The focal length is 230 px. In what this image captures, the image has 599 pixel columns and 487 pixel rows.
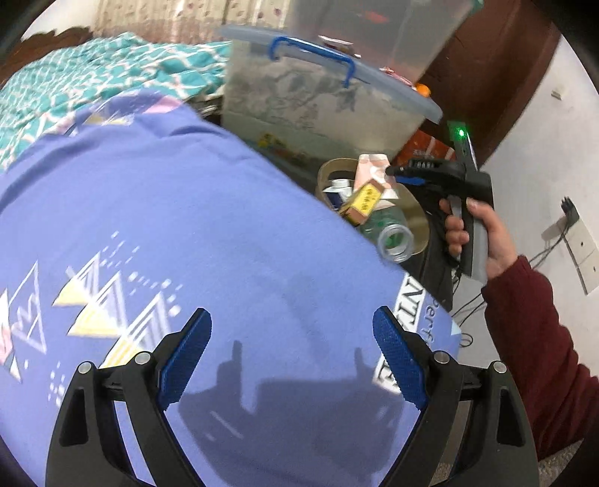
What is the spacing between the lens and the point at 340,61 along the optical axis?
257mm

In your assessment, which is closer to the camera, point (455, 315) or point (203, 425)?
point (203, 425)

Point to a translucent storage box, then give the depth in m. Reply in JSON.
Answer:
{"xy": [318, 101], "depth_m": 0.348}

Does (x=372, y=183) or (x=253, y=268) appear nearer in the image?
(x=253, y=268)

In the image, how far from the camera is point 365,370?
174 millimetres

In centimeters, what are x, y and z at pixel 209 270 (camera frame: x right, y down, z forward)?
(-7.2, 1.5, 18.6)

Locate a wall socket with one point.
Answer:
(581, 242)

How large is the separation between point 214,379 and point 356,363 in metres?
0.12

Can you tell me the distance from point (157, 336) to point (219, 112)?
1.703 ft

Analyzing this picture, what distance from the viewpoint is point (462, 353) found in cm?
56.0

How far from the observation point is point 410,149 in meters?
0.91

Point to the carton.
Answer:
[369, 171]

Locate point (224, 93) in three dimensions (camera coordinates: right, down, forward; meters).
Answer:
(-0.158, -0.357, 0.410)

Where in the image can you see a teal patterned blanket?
[75, 86]

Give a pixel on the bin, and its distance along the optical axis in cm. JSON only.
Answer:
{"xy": [416, 221], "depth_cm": 37.8}

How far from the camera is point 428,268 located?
24.27 inches

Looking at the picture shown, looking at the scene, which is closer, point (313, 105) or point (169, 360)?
point (169, 360)

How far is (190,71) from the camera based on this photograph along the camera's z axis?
1.352 ft

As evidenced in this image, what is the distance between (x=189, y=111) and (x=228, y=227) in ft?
0.87

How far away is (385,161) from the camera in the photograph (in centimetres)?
34.3

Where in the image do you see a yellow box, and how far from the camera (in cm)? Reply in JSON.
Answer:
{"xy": [361, 202], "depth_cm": 26.3}

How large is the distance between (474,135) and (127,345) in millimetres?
1310

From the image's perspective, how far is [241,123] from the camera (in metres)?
0.45
